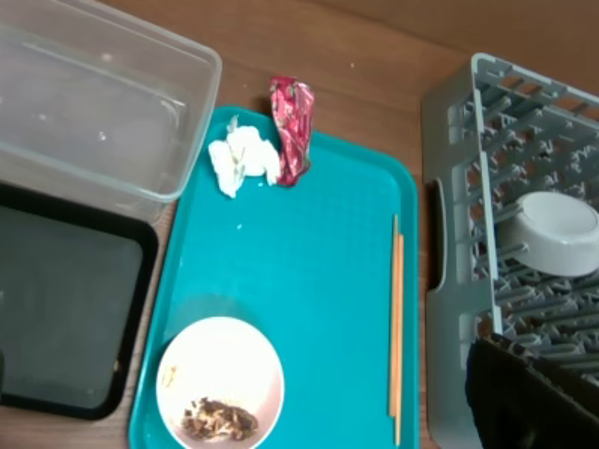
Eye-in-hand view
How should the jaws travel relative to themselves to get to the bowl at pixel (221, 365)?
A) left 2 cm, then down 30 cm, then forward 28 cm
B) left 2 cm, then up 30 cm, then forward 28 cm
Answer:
A
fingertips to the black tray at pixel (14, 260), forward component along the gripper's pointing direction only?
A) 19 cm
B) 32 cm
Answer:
B
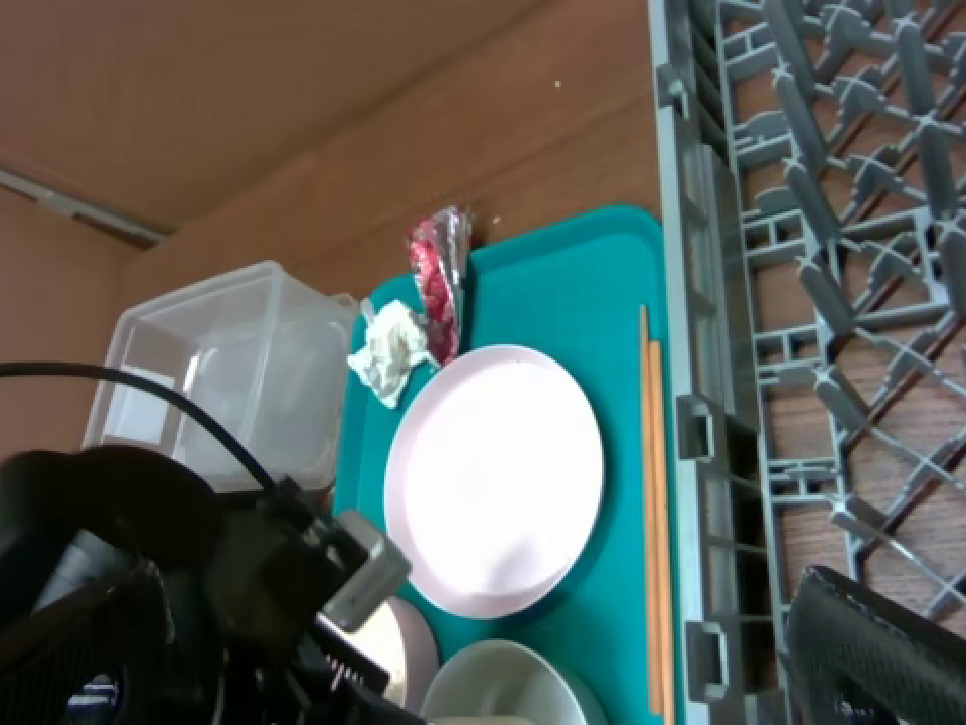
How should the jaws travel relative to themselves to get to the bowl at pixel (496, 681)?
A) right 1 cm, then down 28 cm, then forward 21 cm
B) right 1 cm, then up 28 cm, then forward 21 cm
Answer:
A
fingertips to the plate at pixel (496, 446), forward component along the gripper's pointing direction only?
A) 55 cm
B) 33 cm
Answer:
B
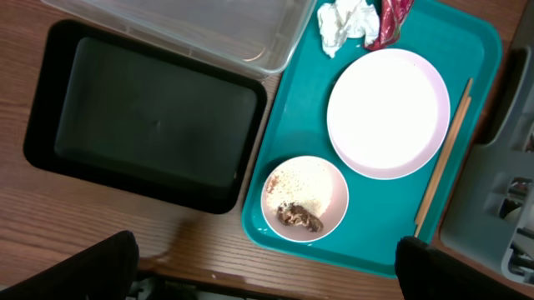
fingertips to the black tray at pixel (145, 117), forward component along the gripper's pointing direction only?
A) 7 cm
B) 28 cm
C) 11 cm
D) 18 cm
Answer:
B
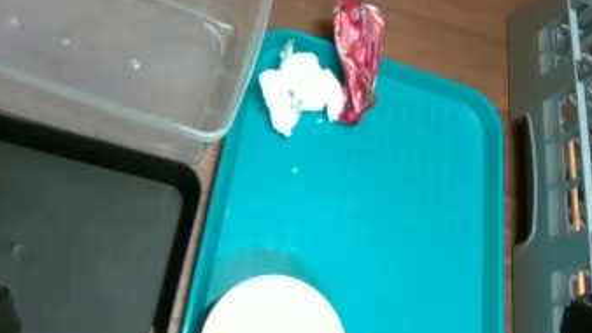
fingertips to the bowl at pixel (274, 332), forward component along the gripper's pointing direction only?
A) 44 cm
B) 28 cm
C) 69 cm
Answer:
B
